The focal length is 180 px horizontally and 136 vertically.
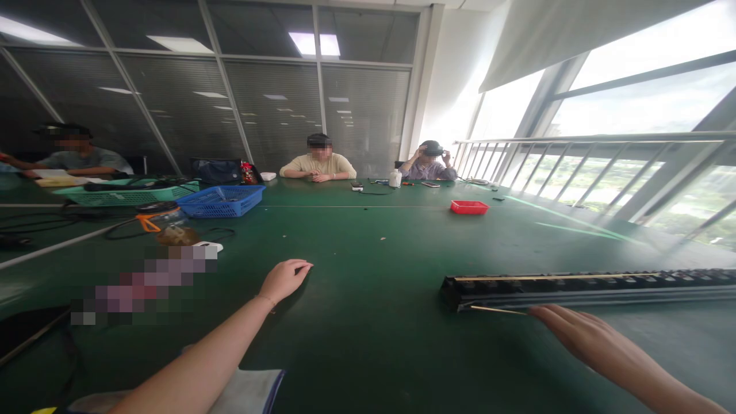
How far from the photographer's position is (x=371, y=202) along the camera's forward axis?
989 millimetres

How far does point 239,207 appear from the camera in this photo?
29.22 inches

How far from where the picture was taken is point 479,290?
342 millimetres

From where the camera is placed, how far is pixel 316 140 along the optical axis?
4.844 ft

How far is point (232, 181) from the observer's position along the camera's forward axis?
1.31m

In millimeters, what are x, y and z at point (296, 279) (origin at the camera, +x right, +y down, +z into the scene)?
(-148, 191, 374)

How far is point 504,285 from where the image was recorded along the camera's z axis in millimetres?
346

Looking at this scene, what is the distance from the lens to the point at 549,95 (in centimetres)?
140.9

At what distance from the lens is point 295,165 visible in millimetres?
1599

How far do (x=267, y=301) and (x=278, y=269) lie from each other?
0.08 m

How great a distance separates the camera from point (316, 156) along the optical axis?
5.188ft

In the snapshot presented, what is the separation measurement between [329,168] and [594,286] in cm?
169.7

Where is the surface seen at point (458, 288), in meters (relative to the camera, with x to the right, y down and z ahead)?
(0.168, 0.194, 0.333)

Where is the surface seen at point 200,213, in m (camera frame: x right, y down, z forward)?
(-0.684, 0.019, 0.740)
